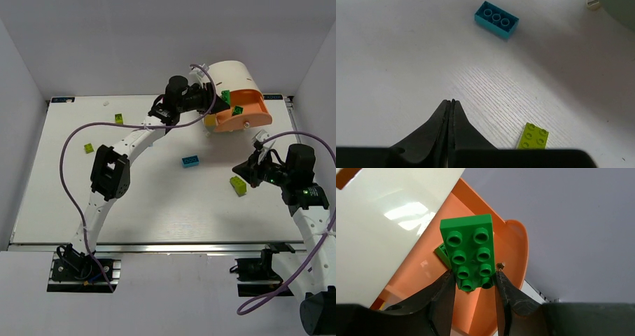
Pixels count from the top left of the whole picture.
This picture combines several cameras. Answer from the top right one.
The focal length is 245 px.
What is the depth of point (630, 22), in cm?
34.3
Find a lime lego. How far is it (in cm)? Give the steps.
Pixel: (533, 136)
Endpoints: (521, 134), (546, 144)
Span in the image = sqrt((546 - 521)^2 + (144 - 134)^2) = 27 px
Real span: about 3.3 cm
Depth = focal length * real span / span in the image = 245 * 3.3 / 27 = 29.9 cm
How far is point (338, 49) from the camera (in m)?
0.414
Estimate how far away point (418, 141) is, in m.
0.084
